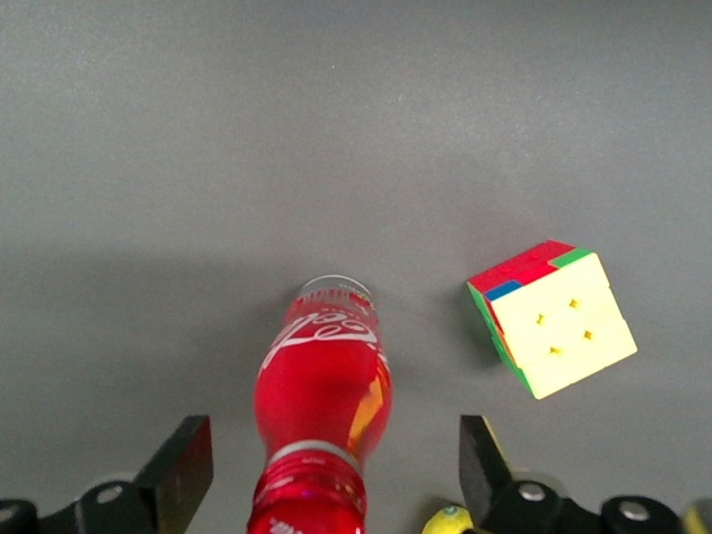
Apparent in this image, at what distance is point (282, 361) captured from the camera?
17.5cm

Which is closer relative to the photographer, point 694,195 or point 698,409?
point 694,195

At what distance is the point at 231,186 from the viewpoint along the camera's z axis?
274 mm

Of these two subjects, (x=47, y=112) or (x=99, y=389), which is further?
(x=99, y=389)

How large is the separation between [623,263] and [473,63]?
143 mm

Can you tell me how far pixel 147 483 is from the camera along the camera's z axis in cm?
10.9

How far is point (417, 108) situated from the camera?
0.271 meters

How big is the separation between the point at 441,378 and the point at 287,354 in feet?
0.474

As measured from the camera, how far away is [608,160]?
10.97 inches

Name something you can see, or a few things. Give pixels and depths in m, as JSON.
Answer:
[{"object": "coke bottle", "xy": [322, 434], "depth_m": 0.142}, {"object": "colourful cube", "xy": [552, 318], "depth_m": 0.241}]

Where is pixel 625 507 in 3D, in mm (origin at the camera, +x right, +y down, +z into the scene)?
(50, 45, 92)

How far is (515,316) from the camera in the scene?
0.786ft

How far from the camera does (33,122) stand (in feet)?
0.869

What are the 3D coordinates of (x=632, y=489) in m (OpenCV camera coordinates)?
(0.173, 0.140, 0.312)

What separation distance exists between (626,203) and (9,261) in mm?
348

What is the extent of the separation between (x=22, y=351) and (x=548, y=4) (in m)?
0.350

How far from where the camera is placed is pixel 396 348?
0.292 m

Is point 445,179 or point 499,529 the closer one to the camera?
point 499,529
